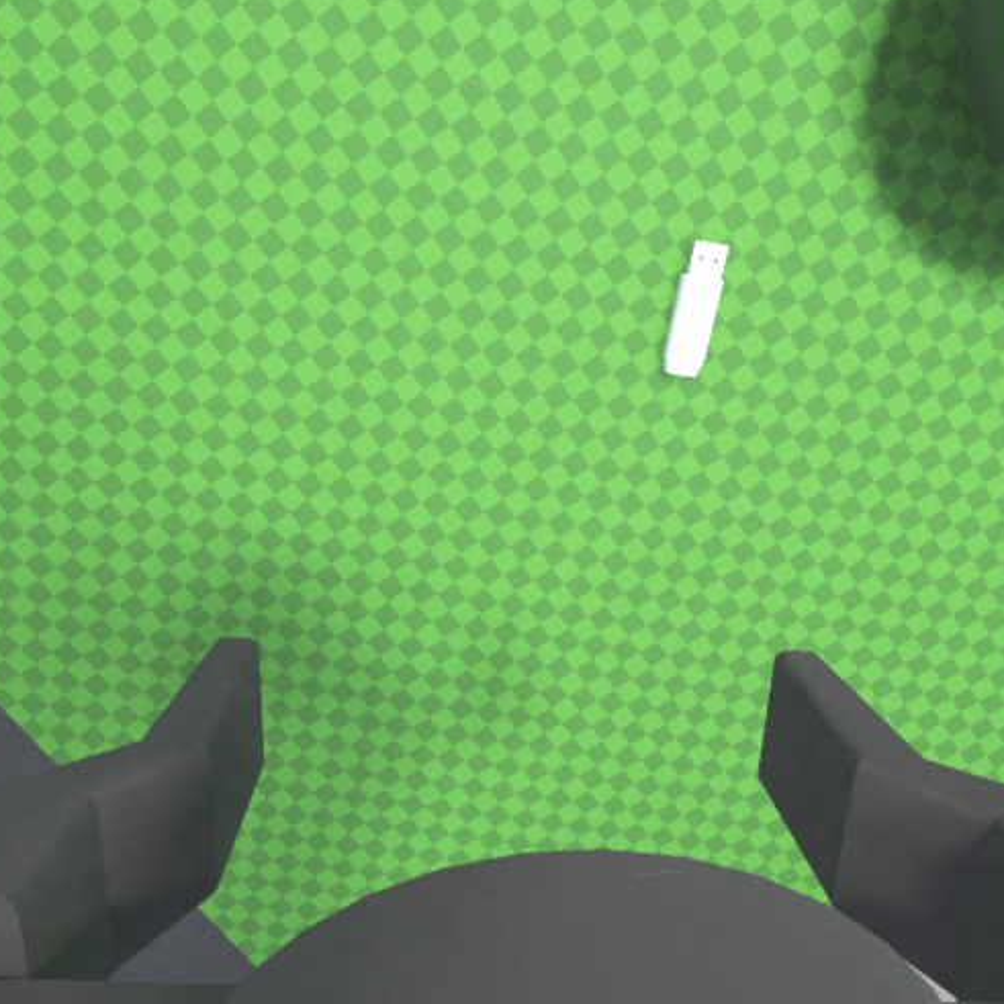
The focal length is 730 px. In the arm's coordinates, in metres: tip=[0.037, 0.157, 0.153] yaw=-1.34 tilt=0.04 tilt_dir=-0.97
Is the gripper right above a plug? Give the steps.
Plug: at (694, 309)
Spot straight below the gripper: (460, 425)
Gap right in the image: about 0.083 m
Gap up in the image: about 0.045 m
Image right, in the arm's axes = (cos(yaw), sin(yaw)) = (cos(-1.34), sin(-1.34)) = (0.229, -0.973)
Image up, in the arm's axes = (-sin(yaw), cos(yaw)) = (0.973, 0.229)
Move = gap right * image right + gap up * image up = 0.083 * (0.229, -0.973) + 0.045 * (0.973, 0.229) = (0.063, -0.070) m
Goal = tip + move = (0.037, 0.157) + (0.063, -0.070) = (0.100, 0.087) m
Length of the move = sqrt(0.063^2 + (-0.070)^2) = 0.094 m
Lined up (within 0.02 m)? 0.094 >= 0.02, so no
